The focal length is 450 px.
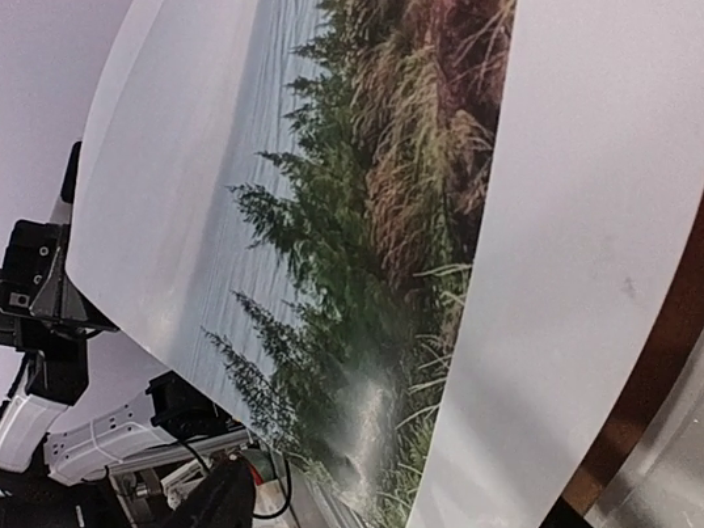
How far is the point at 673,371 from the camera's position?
2.54 inches

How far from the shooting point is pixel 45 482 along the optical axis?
45.2cm

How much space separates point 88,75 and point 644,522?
2.357 feet

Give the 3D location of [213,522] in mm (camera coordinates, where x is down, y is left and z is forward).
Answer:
(42, 23, 63)

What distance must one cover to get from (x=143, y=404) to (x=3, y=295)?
0.284 metres

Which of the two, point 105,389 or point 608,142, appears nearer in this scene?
point 608,142

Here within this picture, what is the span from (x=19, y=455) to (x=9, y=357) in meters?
0.289

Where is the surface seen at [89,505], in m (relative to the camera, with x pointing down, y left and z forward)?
(0.551, 0.598, 0.796)

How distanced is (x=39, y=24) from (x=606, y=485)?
0.748 m

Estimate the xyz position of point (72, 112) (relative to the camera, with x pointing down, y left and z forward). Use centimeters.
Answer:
(-21.8, 40.9, 53.8)

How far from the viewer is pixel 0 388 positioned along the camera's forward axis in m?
0.620

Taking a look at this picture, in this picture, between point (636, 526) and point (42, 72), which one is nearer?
point (636, 526)

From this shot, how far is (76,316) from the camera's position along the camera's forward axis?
0.267 m

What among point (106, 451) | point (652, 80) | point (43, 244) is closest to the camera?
point (652, 80)

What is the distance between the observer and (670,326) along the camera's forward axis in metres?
0.065

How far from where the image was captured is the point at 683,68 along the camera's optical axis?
0.051 meters

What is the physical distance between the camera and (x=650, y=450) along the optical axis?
0.069 meters

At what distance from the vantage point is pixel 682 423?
2.45 inches

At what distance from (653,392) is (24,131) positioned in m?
0.730

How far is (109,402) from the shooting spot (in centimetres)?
72.4

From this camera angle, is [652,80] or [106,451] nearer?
[652,80]

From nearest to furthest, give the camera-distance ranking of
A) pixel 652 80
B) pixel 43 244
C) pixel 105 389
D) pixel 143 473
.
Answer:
pixel 652 80, pixel 43 244, pixel 105 389, pixel 143 473

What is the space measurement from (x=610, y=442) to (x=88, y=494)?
1.081 metres
